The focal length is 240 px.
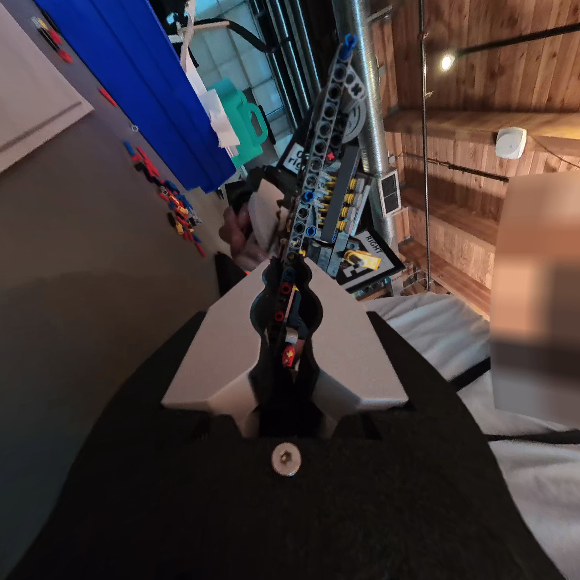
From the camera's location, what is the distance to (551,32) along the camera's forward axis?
185.2 centimetres

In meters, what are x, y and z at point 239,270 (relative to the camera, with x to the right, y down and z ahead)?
(-0.092, -0.035, 0.447)

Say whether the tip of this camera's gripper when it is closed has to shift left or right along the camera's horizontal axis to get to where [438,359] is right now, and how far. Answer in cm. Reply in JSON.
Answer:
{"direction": "right", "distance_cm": 22.6}

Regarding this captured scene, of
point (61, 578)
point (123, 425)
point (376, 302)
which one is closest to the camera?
point (61, 578)

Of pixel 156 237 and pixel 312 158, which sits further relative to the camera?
pixel 156 237

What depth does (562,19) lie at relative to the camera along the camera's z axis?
1.807 meters

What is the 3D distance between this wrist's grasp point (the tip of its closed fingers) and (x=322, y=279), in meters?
0.043

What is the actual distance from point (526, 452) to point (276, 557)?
0.389 m

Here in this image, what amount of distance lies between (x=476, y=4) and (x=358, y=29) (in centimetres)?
108.4

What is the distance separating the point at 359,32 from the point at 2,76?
3.855 m

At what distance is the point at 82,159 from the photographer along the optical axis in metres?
0.197

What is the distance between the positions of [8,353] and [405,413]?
0.460ft

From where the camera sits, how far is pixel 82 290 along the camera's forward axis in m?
0.137

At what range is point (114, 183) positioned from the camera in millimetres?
226

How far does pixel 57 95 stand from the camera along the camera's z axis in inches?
8.03

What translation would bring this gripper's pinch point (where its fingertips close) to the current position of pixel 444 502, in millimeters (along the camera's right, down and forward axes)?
(28, 53, -109)

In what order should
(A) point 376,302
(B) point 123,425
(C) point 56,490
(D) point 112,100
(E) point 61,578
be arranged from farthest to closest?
(A) point 376,302, (D) point 112,100, (C) point 56,490, (B) point 123,425, (E) point 61,578

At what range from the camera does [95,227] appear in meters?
0.171

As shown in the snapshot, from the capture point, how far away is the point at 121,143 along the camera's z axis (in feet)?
0.937

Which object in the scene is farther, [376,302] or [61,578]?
[376,302]

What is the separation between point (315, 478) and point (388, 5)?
14.133 ft

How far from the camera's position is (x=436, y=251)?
4.656 m

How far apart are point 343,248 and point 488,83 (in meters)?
3.699

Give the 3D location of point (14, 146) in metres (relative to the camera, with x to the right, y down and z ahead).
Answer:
(-0.156, -0.081, 0.138)

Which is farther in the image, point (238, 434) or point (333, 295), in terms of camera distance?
point (333, 295)

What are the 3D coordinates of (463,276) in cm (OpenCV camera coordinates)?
(300.1, -22.7, 420.1)

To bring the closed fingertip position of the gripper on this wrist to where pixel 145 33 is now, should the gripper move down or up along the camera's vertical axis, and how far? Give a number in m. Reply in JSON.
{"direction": "up", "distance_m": 0.289}
